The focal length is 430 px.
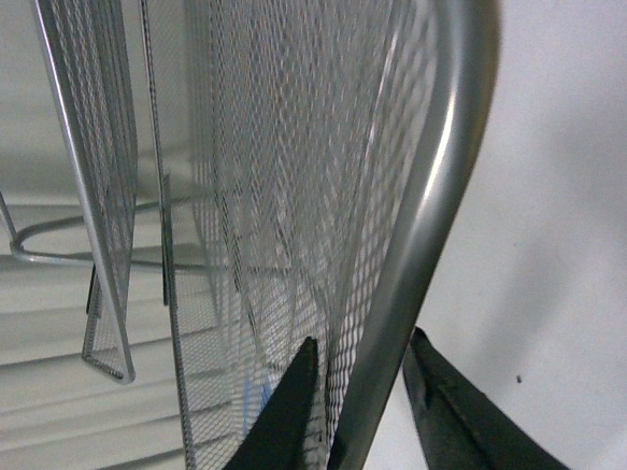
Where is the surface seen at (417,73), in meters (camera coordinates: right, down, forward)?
(0.022, -0.034, 0.091)

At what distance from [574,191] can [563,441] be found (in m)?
0.09

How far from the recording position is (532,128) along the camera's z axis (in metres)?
0.16

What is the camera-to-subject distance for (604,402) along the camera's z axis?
136 mm

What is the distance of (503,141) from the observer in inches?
6.76

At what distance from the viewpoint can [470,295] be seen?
19.4 cm

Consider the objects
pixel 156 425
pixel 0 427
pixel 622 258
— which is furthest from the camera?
pixel 156 425

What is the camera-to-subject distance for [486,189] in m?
0.18

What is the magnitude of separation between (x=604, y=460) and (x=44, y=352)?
2.164 ft

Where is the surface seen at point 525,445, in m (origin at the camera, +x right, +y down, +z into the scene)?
(0.033, 0.033, 0.065)

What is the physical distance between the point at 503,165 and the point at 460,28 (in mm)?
115

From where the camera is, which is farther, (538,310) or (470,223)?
(470,223)

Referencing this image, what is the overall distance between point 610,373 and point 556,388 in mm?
23

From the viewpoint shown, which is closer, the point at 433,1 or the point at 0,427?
the point at 433,1

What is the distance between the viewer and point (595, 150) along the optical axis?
0.14m

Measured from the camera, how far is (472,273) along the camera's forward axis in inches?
7.55

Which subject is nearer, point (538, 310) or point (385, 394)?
point (385, 394)

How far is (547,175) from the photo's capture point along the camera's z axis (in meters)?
0.15

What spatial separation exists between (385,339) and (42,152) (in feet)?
1.66

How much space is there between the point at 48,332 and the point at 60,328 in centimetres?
1.6

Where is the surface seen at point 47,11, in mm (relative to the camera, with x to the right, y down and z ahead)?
(-85, -71, 136)

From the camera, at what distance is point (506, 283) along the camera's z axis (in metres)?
0.17

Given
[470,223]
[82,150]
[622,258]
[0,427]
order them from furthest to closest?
[0,427]
[470,223]
[82,150]
[622,258]
